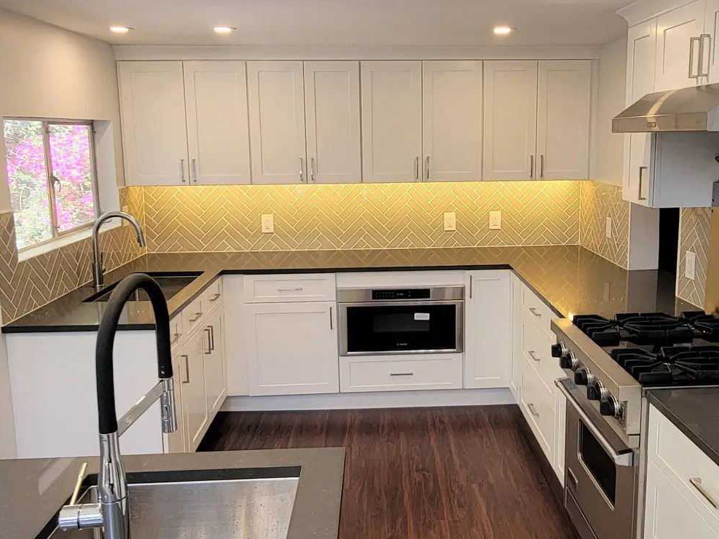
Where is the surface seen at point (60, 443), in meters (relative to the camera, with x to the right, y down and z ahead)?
(-1.31, 0.77, 3.04)

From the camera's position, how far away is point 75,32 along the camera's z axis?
352 cm

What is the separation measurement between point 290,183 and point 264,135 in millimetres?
337

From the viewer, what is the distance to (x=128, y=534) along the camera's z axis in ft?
3.76

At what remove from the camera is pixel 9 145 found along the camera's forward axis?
10.2 feet

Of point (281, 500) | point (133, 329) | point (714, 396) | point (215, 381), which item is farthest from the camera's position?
point (215, 381)

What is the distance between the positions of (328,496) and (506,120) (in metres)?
3.10

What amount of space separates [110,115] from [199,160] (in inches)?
22.1

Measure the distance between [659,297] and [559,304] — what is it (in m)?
0.55

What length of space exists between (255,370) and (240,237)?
0.94 meters

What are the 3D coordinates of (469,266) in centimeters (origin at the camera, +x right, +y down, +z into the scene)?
(67, -2, 391)

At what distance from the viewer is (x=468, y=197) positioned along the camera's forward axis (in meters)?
4.39

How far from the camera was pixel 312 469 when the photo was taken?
1.61 meters

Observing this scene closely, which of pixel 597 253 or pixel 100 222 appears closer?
pixel 100 222

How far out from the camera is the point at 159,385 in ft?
4.03

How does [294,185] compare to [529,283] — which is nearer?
[529,283]

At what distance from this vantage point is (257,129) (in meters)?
4.09

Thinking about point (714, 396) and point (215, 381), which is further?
point (215, 381)

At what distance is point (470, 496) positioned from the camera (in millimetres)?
3137

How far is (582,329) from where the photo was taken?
2.54m

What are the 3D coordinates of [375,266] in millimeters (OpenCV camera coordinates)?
(102, -18, 3916)

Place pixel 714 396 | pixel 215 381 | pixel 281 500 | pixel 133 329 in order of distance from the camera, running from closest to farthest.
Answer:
pixel 281 500
pixel 714 396
pixel 133 329
pixel 215 381

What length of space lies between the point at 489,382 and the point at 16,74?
3014 millimetres
